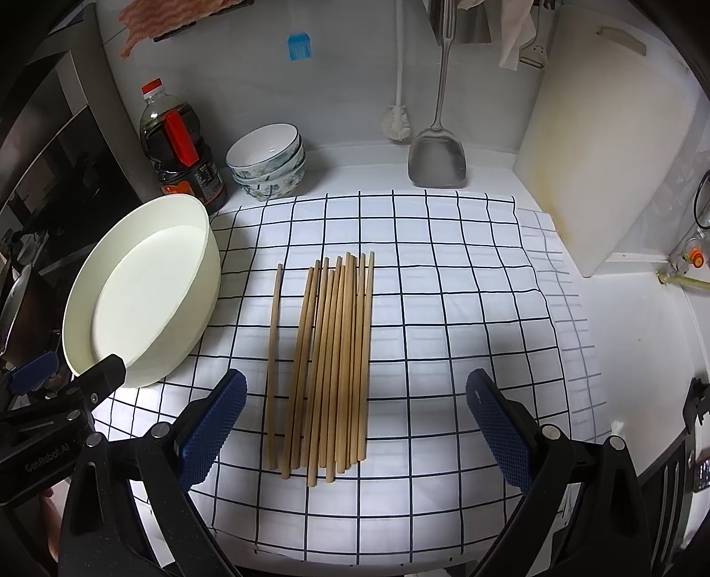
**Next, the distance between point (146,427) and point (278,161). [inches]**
It comes to 15.0 inches.

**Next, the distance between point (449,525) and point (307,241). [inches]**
It comes to 14.4 inches.

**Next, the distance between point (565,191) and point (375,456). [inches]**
It comes to 17.8 inches.

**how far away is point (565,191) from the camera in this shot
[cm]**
The depth is 31.0 centimetres.

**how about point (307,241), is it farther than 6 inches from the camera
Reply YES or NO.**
YES

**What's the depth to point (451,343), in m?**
Around 0.275 metres.

